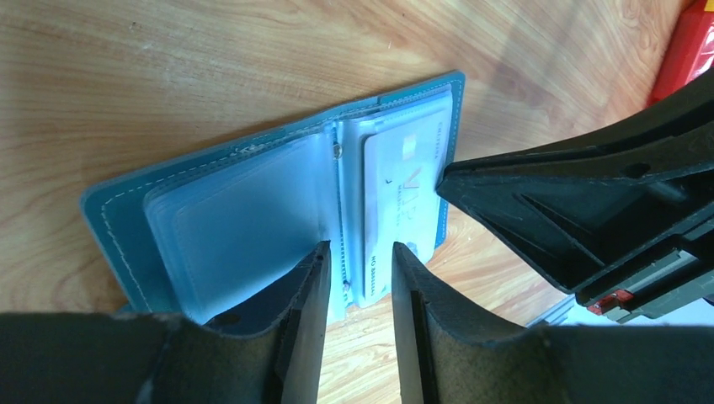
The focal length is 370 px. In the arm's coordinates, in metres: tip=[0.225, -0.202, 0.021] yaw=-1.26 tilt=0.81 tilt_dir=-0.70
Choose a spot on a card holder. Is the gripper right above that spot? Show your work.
Card holder: pixel (206, 222)
Spot straight below the gripper: (347, 239)
Error right in the image ≈ -0.054 m
Error up in the image ≈ 0.030 m
Image right, in the arm's axes = (cos(yaw), sin(yaw)) = (cos(-1.26), sin(-1.26)) = (0.306, -0.952)
Image up, in the arm's axes = (-sin(yaw), cos(yaw)) = (0.952, 0.306)
Move = error right × image right + error up × image up = -0.054 × (0.306, -0.952) + 0.030 × (0.952, 0.306) = (0.012, 0.061) m
New position = tip + move = (0.225, -0.202) + (0.012, 0.061) = (0.237, -0.141) m
Length of the move = √(0.012² + 0.061²) = 0.062 m
Lined up (within 0.02 m)? 0.062 ≥ 0.02, so no
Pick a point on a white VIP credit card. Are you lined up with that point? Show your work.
White VIP credit card: pixel (405, 151)
Spot straight below the gripper: (347, 239)
Error right in the image ≈ 0.031 m
Error up in the image ≈ 0.033 m
Image right, in the arm's axes = (cos(yaw), sin(yaw)) = (cos(-1.26), sin(-1.26)) = (0.306, -0.952)
Image up, in the arm's axes = (-sin(yaw), cos(yaw)) = (0.952, 0.306)
Move = error right × image right + error up × image up = 0.031 × (0.306, -0.952) + 0.033 × (0.952, 0.306) = (0.041, -0.019) m
New position = tip + move = (0.225, -0.202) + (0.041, -0.019) = (0.266, -0.221) m
Length of the move = √(0.041² + (-0.019)²) = 0.045 m
Lined up (within 0.02 m)? 0.045 ≥ 0.02, so no
